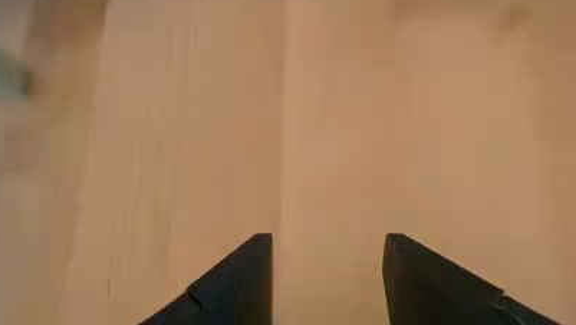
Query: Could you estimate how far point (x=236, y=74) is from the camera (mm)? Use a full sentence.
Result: The distance between the lens and point (x=236, y=74) is 206 mm.
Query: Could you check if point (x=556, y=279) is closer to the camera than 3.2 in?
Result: No
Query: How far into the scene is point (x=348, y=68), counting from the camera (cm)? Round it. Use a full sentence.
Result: Seen from the camera, point (x=348, y=68) lies at a depth of 19 cm.
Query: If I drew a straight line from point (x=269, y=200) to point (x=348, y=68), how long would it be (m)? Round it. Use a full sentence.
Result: Measured in 3D, the distance from point (x=269, y=200) to point (x=348, y=68) is 0.06 m.
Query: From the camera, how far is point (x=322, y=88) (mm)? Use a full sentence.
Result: The z-distance from the camera to point (x=322, y=88) is 194 mm.
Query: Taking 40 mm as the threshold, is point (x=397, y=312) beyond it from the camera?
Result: Yes
